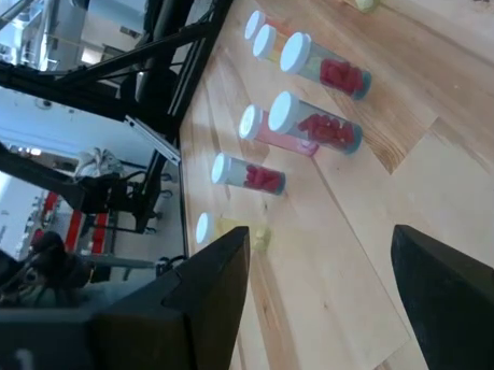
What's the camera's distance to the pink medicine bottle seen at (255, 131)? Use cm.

25.8 cm

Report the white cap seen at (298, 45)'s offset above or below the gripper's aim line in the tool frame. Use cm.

up 6.0 cm

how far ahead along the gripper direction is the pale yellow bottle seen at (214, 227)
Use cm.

16.5 cm

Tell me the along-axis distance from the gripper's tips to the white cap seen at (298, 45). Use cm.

14.3 cm

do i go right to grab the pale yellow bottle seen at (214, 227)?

nope

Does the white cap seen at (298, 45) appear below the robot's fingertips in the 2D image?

nope

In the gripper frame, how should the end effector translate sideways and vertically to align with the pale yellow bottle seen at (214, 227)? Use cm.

left 7.2 cm / down 8.3 cm

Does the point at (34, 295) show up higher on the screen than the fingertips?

nope

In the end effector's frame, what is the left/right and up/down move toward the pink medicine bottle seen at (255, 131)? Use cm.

left 3.4 cm / up 0.0 cm

